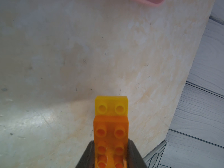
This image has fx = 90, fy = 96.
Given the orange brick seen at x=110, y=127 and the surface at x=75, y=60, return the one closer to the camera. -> The orange brick seen at x=110, y=127 is closer to the camera.
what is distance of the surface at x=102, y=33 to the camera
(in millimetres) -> Maybe 118 mm.
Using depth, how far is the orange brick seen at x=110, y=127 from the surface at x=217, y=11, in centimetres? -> Somewhere around 48.2 cm.
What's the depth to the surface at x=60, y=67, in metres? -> 0.101 m or so.
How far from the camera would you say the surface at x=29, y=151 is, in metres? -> Maybe 0.104 m.
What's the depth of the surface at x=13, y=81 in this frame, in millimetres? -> The camera is 82 mm from the surface at x=13, y=81.
